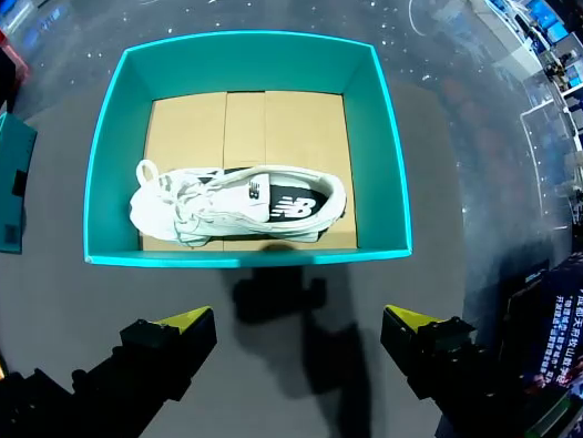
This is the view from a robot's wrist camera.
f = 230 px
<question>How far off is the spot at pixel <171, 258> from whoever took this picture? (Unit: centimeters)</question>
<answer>20.9 cm</answer>
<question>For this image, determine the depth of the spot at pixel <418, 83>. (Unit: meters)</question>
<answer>1.295 m</answer>
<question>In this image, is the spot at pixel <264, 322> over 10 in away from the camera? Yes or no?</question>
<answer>Yes</answer>
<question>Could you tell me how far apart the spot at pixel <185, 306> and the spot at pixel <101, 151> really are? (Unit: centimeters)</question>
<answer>25.6 cm</answer>
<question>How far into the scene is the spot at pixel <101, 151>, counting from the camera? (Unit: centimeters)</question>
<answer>20.9 cm</answer>
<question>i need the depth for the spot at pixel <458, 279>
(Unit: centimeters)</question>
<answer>40.1 cm</answer>
